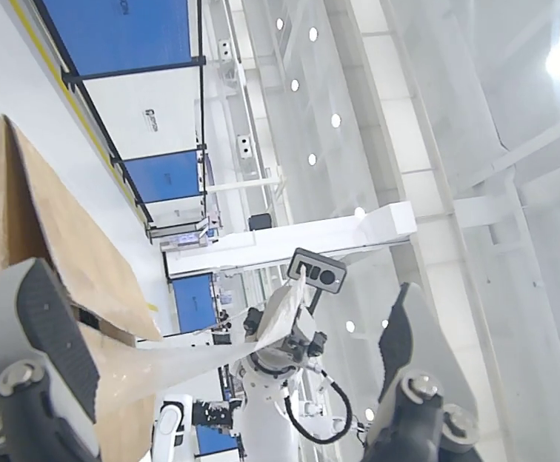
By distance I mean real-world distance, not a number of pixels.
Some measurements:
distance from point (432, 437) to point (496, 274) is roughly 583.9 centimeters
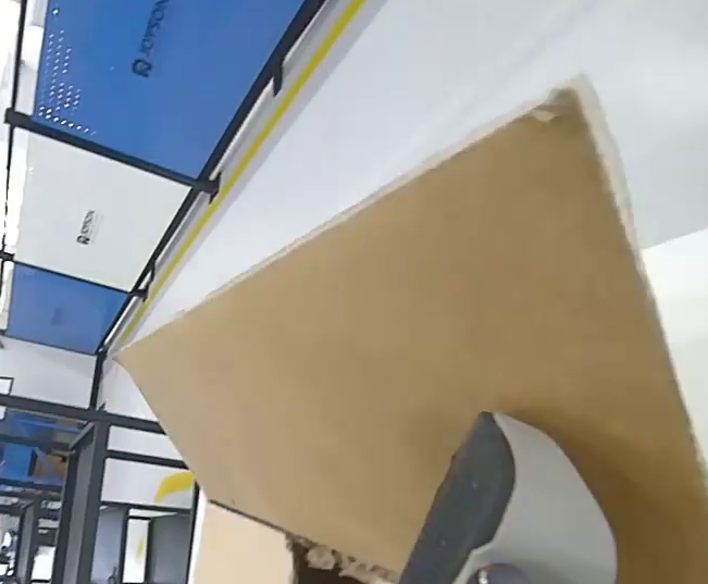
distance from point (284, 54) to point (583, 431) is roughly 273.6 centimeters
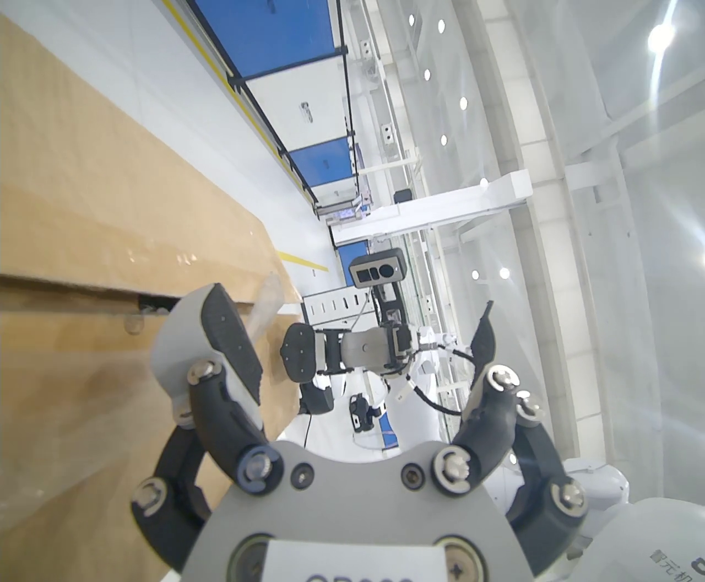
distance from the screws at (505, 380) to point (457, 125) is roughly 669.7 centimeters
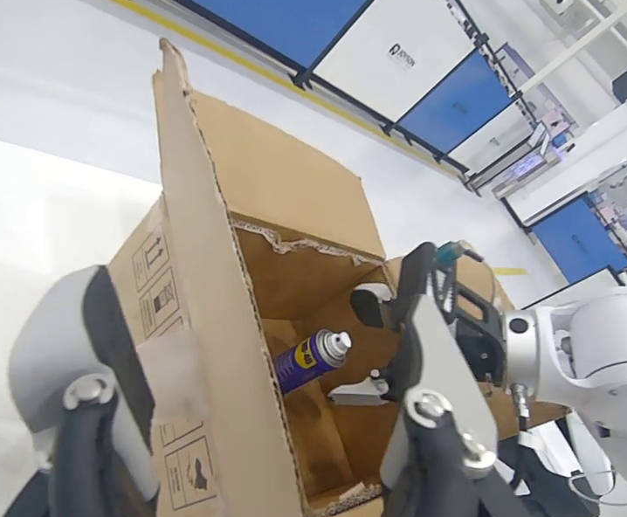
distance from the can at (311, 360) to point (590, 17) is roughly 652.6 centimeters
